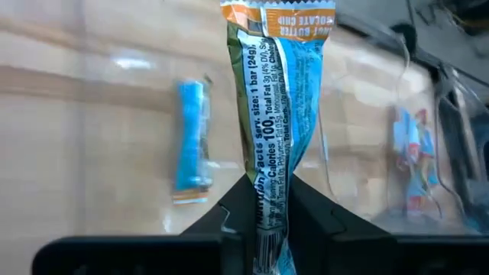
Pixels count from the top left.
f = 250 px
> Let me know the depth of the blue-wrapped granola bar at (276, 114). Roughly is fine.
8 cm
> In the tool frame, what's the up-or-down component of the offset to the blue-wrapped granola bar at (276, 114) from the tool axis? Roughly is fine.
Up 3 cm
